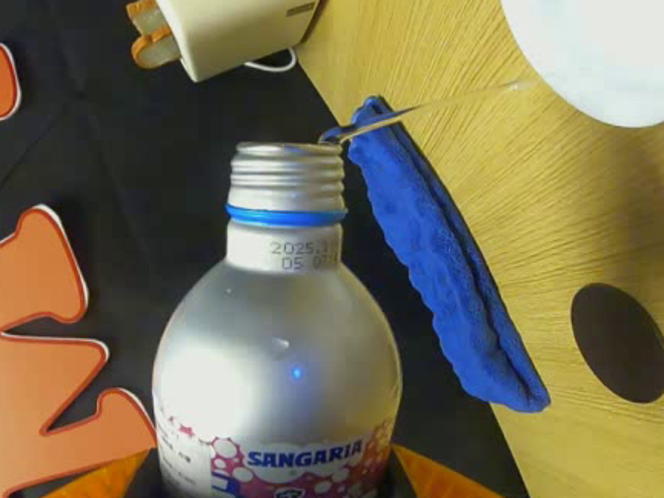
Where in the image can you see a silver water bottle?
(277, 391)

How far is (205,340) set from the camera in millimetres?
101

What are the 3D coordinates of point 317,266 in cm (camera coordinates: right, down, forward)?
(-0.3, 0.4, 10.8)

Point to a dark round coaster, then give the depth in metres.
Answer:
[621, 341], 0.283 metres

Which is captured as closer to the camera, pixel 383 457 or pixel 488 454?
pixel 383 457

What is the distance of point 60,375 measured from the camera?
49.2cm

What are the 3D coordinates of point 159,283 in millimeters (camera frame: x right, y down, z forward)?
(-196, 45, 532)

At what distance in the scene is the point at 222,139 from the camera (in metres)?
0.586

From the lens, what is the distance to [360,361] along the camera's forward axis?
104 mm

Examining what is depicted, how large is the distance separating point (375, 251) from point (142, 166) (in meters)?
0.307

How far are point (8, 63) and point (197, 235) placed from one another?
14.71 inches

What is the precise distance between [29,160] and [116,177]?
132 millimetres

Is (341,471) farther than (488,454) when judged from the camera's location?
No

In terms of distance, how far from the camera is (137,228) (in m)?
0.544

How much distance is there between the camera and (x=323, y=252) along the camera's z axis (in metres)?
0.108

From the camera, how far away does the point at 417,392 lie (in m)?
0.554

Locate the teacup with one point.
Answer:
(606, 14)

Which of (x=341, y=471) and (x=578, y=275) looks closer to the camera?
(x=341, y=471)

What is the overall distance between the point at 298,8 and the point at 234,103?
20.5cm

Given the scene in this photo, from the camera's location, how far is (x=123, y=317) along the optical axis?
0.518m
